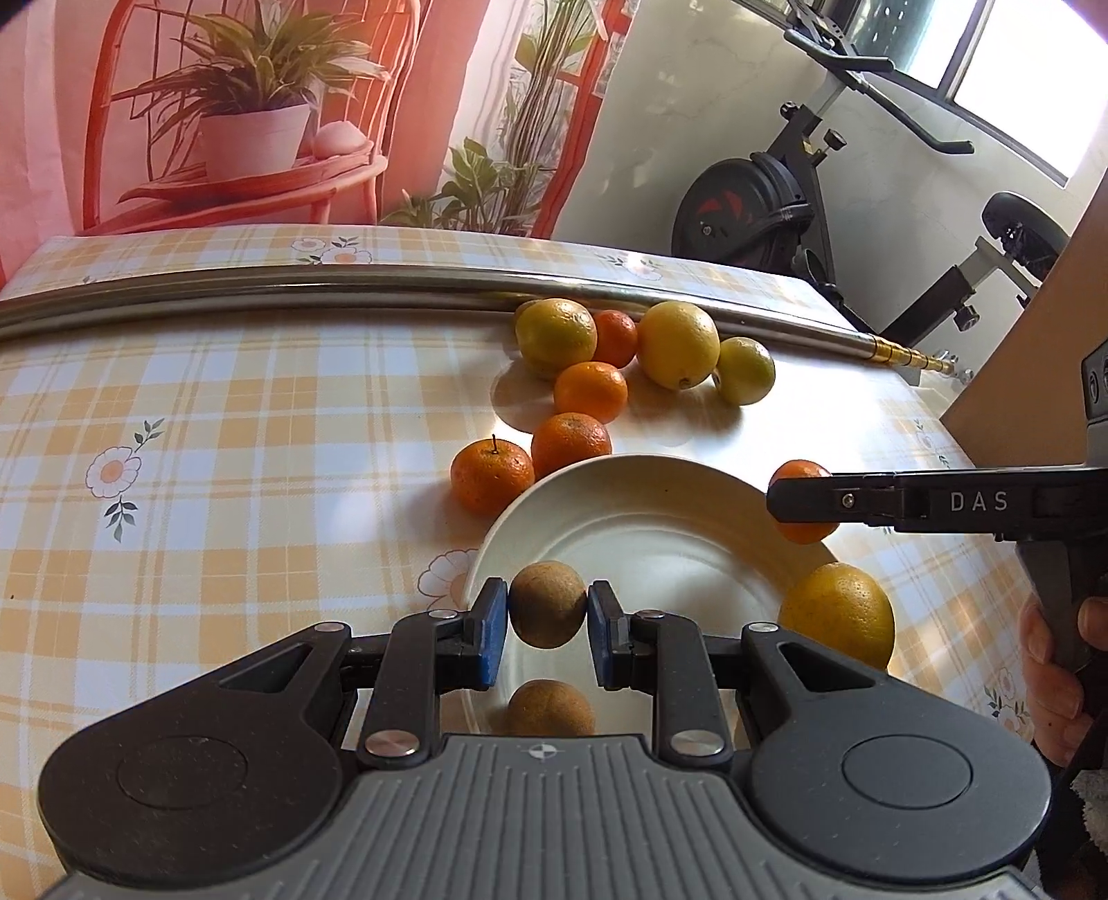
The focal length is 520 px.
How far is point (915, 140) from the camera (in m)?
0.86
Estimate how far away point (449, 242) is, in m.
0.40
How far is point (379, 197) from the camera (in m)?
0.65
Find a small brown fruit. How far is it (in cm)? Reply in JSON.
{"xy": [548, 592], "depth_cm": 14.0}
